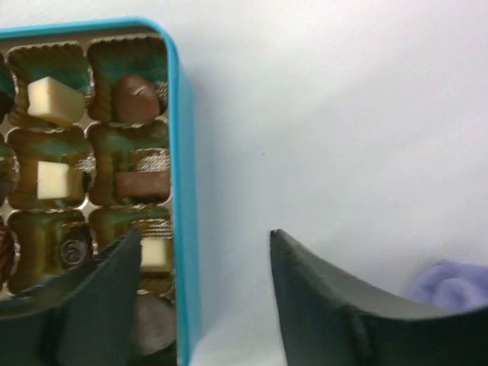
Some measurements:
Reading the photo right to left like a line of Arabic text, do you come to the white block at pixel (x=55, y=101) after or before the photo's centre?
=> After
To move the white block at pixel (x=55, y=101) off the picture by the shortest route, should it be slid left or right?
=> Left
